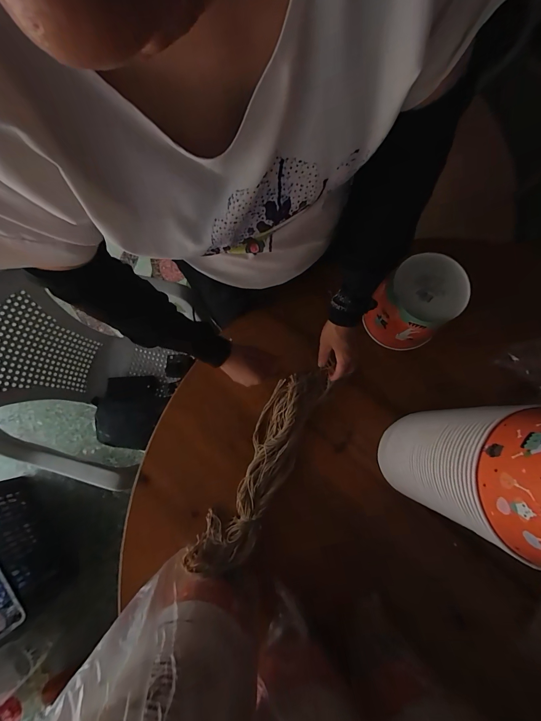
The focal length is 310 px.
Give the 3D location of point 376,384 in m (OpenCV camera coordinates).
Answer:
(0.219, 0.050, 0.631)

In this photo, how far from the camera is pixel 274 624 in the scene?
53.7 cm

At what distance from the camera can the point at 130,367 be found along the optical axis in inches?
40.57

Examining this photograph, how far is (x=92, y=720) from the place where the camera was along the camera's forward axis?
0.24 meters

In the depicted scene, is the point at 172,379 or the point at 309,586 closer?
the point at 309,586

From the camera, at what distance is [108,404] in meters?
0.97

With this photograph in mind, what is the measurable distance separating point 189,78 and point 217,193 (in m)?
0.07

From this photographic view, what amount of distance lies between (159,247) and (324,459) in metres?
0.48

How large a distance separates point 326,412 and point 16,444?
0.72 metres

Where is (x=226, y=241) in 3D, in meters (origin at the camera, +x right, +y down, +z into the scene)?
(-0.041, -0.110, 0.283)

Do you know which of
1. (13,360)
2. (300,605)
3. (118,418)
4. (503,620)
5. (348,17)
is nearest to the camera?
(348,17)

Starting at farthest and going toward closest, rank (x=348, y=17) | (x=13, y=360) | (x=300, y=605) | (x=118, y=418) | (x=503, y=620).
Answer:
(x=118, y=418), (x=13, y=360), (x=503, y=620), (x=300, y=605), (x=348, y=17)

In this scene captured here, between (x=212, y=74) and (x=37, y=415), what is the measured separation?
1.61m

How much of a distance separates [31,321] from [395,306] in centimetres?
87.2

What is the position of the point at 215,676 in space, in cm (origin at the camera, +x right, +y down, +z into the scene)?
(-5.9, 34.0, 32.9)

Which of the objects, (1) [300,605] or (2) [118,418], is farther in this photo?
(2) [118,418]

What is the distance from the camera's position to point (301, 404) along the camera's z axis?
610mm

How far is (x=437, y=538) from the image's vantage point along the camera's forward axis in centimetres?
57.2

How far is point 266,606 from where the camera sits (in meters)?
0.52

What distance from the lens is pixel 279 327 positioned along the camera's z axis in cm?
61.5

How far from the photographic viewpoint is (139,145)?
20.6cm

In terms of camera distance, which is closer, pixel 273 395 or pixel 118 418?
pixel 273 395

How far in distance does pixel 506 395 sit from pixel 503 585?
34.9cm
